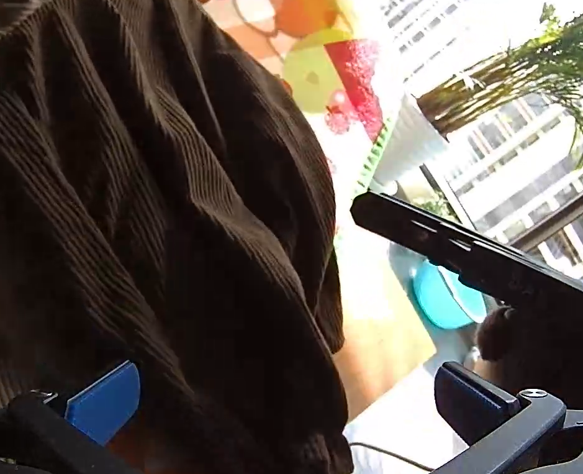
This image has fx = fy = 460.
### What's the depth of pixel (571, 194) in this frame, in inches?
That's 72.5 inches.

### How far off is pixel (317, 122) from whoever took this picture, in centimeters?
Its depth is about 43.3 centimeters.

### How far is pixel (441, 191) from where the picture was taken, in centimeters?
About 218.2 centimeters from the camera.

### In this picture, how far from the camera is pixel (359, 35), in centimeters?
Pixel (359, 35) sits about 47.9 centimeters away.

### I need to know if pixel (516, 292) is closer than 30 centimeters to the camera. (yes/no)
Yes.

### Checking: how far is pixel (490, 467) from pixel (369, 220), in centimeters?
Estimated: 14.4 centimeters.

